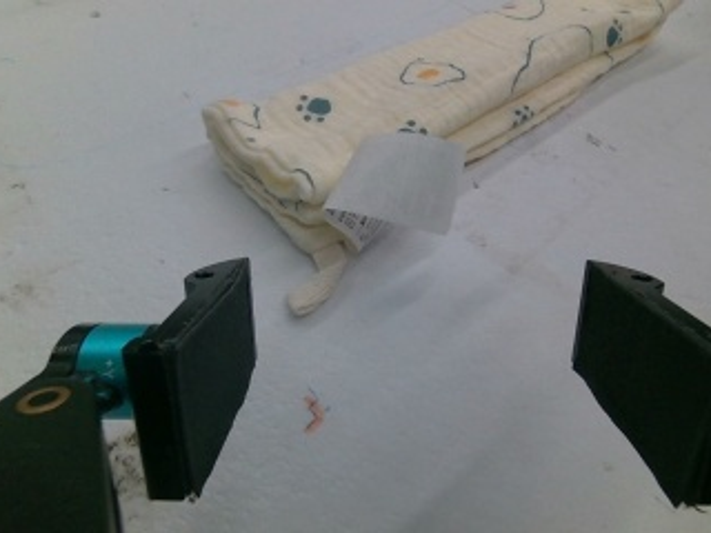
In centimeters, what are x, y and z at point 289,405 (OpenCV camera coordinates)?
(-2.0, 4.2, 14.5)

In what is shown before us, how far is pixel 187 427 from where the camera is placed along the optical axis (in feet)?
0.232

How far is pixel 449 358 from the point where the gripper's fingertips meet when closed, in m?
0.053

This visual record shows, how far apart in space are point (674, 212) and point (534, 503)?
148mm

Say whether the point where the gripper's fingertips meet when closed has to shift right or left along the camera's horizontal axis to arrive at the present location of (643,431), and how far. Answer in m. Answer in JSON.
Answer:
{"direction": "right", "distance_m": 0.035}

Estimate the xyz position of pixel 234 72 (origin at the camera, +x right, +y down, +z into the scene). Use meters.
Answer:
(-0.063, -0.102, 0.254)

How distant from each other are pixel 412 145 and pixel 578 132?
5.22 inches

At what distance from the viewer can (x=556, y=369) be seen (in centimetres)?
15.7

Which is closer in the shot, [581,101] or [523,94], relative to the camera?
[523,94]

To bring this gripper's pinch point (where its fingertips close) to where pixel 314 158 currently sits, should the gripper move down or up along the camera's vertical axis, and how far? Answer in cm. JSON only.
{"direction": "up", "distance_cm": 4.6}

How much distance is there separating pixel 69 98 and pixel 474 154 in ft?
0.632

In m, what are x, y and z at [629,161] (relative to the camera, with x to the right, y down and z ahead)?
(0.132, -0.051, 0.227)

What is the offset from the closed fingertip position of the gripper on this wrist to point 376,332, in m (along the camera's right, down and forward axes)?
(-0.006, 0.015, 0.049)

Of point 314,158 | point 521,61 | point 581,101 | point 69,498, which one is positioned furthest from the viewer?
point 581,101

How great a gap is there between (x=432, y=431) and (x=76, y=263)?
135 mm

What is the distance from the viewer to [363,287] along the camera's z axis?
173mm

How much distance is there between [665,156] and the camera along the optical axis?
0.231m

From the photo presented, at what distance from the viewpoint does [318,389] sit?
149 mm

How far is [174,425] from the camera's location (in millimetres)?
69

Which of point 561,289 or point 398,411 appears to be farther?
point 561,289

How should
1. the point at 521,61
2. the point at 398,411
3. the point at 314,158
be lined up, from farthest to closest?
the point at 521,61 > the point at 314,158 > the point at 398,411

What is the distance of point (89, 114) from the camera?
22.5 centimetres

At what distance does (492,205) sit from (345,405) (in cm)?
10.8

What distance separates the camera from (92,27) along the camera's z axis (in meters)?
0.273

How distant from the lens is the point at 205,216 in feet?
0.624

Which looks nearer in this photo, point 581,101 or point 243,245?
point 243,245

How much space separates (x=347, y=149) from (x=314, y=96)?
4.2cm
